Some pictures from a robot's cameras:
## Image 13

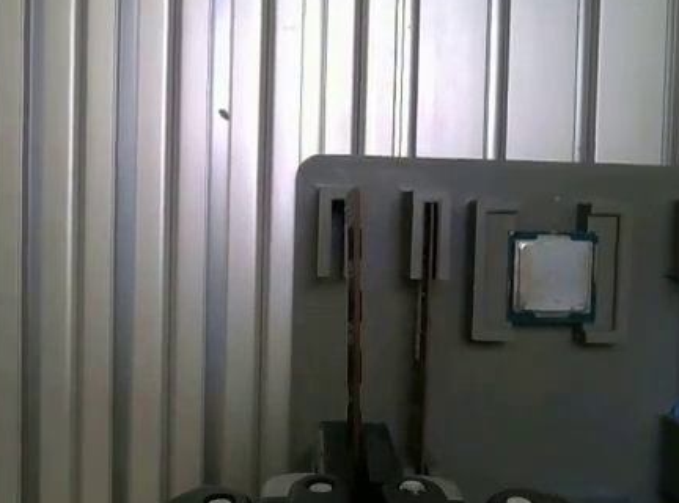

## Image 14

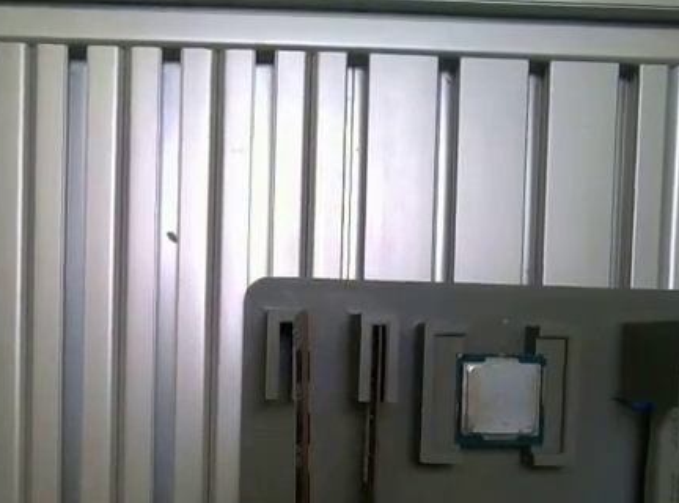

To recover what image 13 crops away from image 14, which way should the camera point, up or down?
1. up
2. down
1
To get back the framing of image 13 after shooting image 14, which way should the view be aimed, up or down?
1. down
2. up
1
